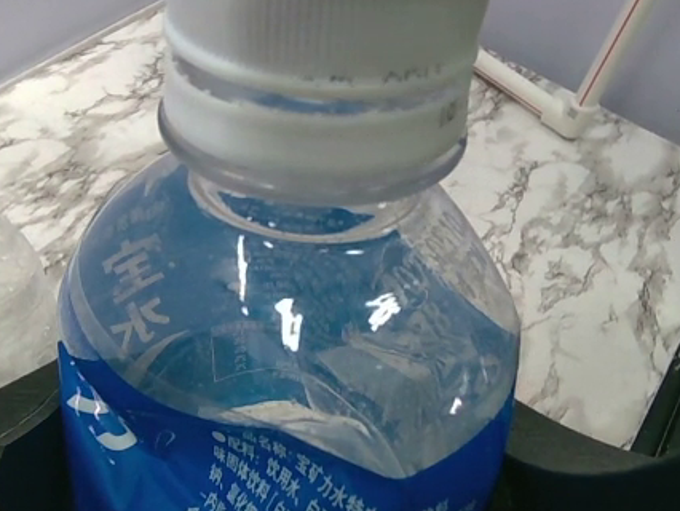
Looking at this photo, what's the depth of point column 379, row 385? Estimated at 69 mm.
Looking at this photo, what's the depth of point column 439, row 377? Estimated at 74 mm.
Looking at this photo, what's the depth of point column 133, row 301? Estimated at 73 mm.
Looking at this photo, what's the depth of point column 653, row 251? Estimated at 658 mm.
